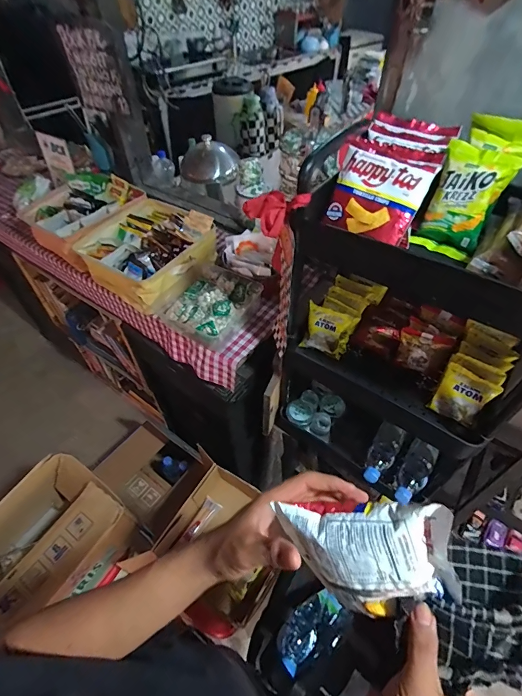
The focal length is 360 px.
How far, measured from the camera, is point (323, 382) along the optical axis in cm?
101.5

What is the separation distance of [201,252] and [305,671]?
3.001 feet

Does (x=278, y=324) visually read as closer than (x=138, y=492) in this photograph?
Yes

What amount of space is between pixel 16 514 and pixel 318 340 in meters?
0.852

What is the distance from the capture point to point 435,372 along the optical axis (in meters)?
0.750

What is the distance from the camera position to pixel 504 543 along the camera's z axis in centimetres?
76.0

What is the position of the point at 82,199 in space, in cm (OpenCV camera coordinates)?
(-51.9, -43.2, 103.7)

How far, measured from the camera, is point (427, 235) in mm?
568

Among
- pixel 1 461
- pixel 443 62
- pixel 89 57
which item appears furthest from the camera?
pixel 1 461

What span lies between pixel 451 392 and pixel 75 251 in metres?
0.954

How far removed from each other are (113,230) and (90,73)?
530 mm

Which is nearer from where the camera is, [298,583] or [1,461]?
[298,583]

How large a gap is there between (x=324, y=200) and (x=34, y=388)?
1802 millimetres

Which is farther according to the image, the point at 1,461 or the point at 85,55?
the point at 1,461

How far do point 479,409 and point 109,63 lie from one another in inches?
50.59

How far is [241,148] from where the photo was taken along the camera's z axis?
2092 millimetres

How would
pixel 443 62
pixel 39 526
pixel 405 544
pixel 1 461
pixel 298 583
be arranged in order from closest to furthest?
1. pixel 405 544
2. pixel 443 62
3. pixel 298 583
4. pixel 39 526
5. pixel 1 461

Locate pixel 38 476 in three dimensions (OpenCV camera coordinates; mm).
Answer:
(-553, 321, 889)

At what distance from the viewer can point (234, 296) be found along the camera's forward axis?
0.863 m

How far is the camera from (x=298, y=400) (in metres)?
0.978

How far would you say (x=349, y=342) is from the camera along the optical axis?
2.684ft

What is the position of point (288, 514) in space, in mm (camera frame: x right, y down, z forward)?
(24, 146, 314)

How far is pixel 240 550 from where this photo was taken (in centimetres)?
29.7
